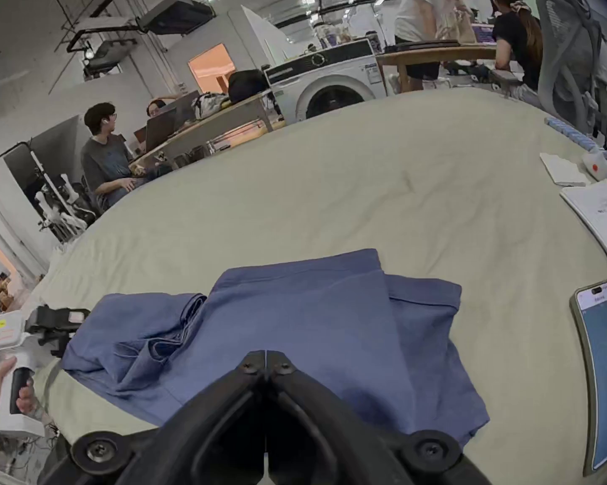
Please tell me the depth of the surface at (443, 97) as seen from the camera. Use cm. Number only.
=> 66.7
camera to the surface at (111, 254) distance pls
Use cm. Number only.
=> 49.3
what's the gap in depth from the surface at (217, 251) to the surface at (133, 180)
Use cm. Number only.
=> 100.0
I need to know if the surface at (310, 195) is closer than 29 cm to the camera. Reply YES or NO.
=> NO
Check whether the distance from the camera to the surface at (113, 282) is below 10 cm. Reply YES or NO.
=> NO
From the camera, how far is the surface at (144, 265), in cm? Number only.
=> 37.3
